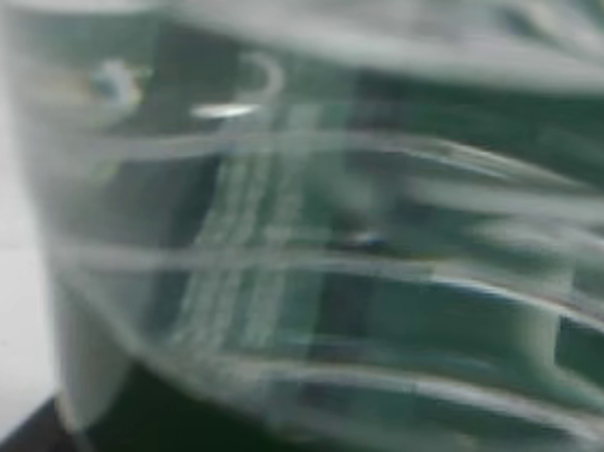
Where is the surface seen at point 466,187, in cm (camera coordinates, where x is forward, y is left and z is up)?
(20.8, -3.2, 0.7)

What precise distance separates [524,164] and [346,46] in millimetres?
49

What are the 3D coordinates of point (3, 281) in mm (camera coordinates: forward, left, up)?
(189, 51, -9)

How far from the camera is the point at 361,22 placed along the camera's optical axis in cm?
25.1

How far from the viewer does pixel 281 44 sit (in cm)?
23.7

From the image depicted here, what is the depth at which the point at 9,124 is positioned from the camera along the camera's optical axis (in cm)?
22.4

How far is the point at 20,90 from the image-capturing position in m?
0.23

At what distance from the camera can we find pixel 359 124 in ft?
0.72

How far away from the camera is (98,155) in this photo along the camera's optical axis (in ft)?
0.70

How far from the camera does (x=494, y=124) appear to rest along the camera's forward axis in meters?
0.22

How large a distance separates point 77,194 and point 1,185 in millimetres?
15

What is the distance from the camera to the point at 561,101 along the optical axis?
233mm

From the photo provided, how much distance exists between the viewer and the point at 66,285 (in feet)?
0.62

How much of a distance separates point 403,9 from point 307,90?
44 mm

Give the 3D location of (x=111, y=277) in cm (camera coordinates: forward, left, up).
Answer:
(18.9, 3.3, -0.9)
